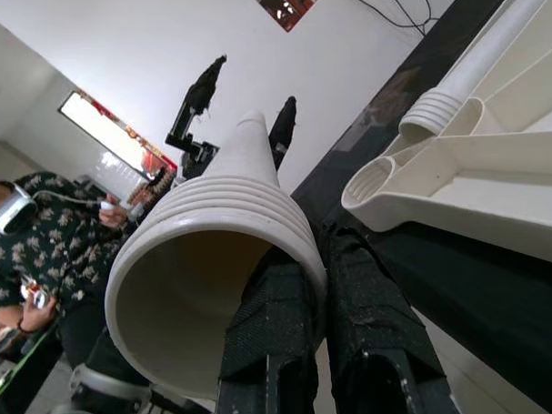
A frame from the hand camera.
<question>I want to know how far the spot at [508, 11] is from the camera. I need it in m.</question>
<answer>approx. 0.323 meters</answer>
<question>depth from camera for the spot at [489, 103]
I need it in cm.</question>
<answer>approx. 25.9 centimeters</answer>
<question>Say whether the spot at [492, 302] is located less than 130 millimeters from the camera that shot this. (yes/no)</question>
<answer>no</answer>
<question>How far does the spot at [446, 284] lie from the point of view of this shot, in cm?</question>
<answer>approx. 22.2 centimeters</answer>
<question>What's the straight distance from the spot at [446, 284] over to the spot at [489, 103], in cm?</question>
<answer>approx. 13.5 centimeters</answer>
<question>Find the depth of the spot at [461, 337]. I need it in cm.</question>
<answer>approx. 19.0 centimeters</answer>
